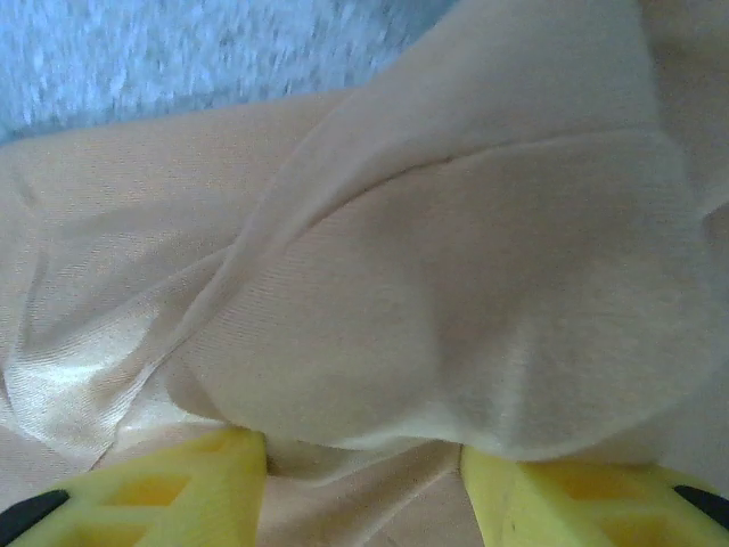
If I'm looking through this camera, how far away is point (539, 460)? 0.073 m.
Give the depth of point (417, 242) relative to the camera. 0.072 m.
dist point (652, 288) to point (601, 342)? 0.011 m.
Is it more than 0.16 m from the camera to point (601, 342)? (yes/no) No.
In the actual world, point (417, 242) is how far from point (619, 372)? 0.037 m.
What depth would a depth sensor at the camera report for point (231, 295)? 0.085 m.
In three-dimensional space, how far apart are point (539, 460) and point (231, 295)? 0.062 m.
